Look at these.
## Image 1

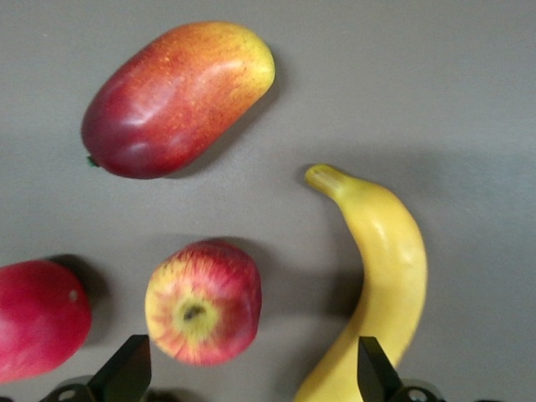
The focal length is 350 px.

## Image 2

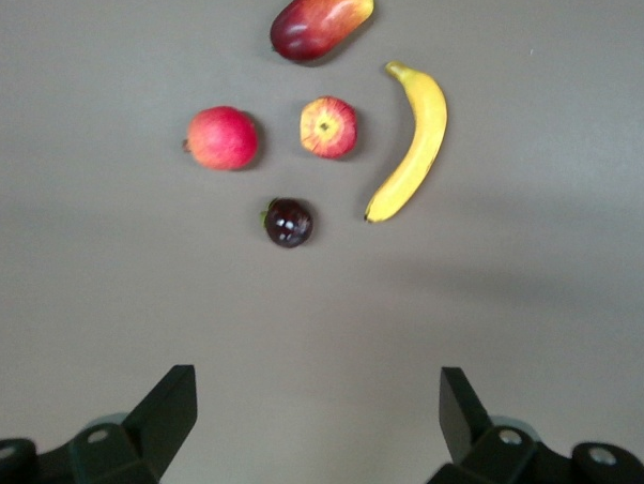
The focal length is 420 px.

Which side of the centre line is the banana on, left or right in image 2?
right
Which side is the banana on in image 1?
right
